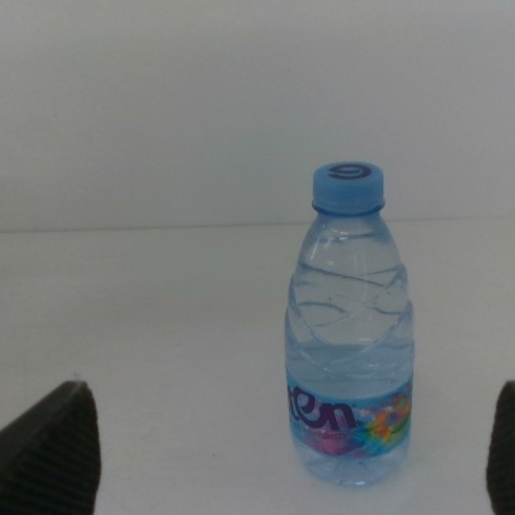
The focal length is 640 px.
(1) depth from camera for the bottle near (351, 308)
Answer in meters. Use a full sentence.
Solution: The bottle near (351, 308) is at a depth of 0.295 m.
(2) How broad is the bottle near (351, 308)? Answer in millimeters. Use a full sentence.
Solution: The real-world width of the bottle near (351, 308) is close to 60 mm.
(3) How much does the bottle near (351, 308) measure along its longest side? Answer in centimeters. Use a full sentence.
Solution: End to end, the bottle near (351, 308) spans about 16.2 cm.
